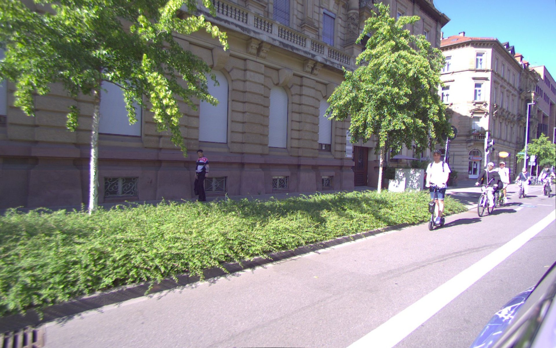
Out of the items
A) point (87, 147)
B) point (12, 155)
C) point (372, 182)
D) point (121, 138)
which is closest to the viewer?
point (12, 155)

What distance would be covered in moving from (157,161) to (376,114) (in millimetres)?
7844

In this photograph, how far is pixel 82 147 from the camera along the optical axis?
8.49 metres

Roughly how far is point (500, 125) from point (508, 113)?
374 cm

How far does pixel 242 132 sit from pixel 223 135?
32.2 inches

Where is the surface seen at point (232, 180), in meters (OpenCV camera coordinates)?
(-1.70, 0.40, 11.69)

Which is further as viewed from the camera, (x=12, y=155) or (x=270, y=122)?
(x=270, y=122)

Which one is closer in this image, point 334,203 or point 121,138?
point 334,203

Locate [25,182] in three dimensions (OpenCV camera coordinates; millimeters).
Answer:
(-6621, 304, 7664)

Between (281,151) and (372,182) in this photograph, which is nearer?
(281,151)

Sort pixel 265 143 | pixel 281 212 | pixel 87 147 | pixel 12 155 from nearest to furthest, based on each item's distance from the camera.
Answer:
pixel 281 212
pixel 12 155
pixel 87 147
pixel 265 143

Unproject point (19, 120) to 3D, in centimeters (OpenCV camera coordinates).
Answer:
(-673, -128, 760)

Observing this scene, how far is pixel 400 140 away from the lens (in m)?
12.4

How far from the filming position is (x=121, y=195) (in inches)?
364

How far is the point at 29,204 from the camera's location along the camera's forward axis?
24.8 ft

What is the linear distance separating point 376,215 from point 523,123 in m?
50.9

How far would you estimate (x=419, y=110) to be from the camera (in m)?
11.1

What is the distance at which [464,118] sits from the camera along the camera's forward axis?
3408 centimetres

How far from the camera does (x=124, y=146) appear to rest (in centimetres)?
927

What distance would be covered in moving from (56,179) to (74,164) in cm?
60

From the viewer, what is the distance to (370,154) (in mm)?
18755

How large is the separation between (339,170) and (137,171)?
34.8 ft

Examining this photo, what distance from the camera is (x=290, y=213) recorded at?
6662 millimetres
